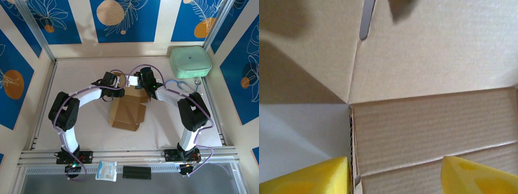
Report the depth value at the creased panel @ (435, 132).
163 millimeters

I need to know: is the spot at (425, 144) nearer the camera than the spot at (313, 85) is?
no

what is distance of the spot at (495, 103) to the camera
183 millimeters

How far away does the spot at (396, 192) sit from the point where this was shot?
152 millimeters

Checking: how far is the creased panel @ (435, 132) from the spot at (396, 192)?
52 millimeters

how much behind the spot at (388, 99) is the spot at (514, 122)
38 millimeters

